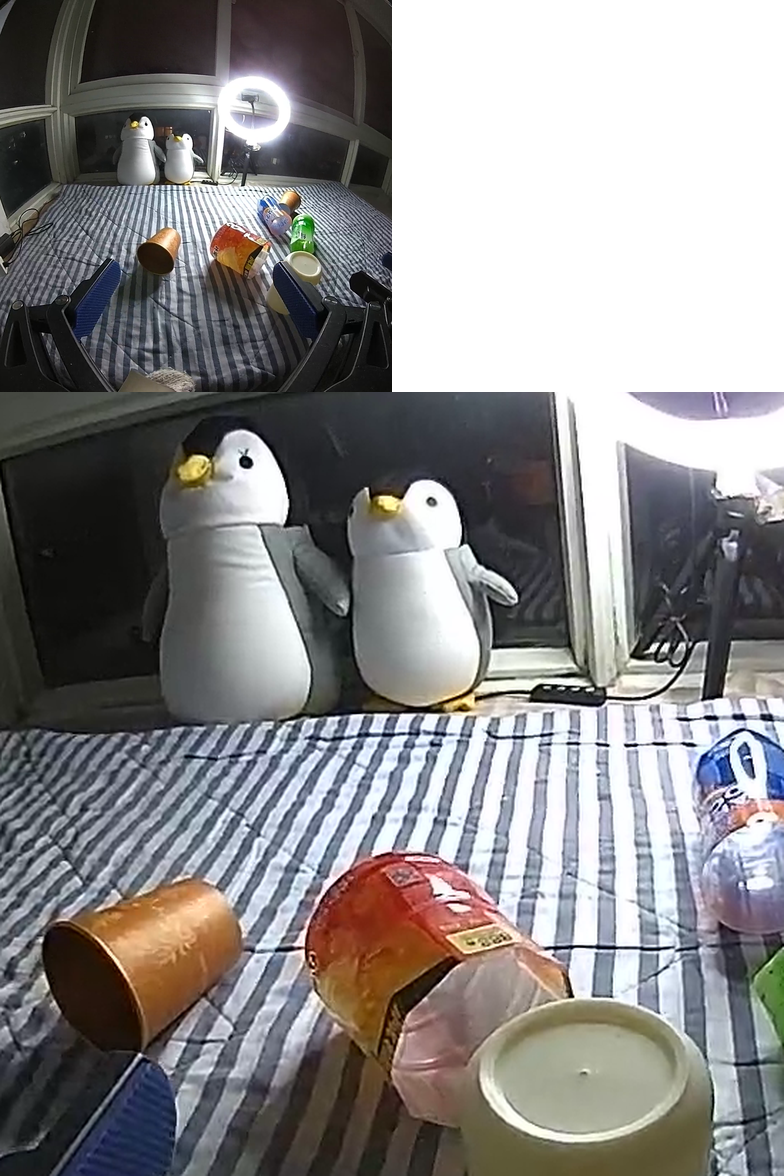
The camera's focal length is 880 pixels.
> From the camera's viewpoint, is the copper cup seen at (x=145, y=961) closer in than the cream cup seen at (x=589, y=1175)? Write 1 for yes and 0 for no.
0
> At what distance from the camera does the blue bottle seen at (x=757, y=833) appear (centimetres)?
39.7cm
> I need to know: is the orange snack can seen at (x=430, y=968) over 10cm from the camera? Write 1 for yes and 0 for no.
1
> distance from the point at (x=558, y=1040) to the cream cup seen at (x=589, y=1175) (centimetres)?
4.7cm
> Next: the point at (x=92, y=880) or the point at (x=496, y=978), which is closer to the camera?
the point at (x=496, y=978)
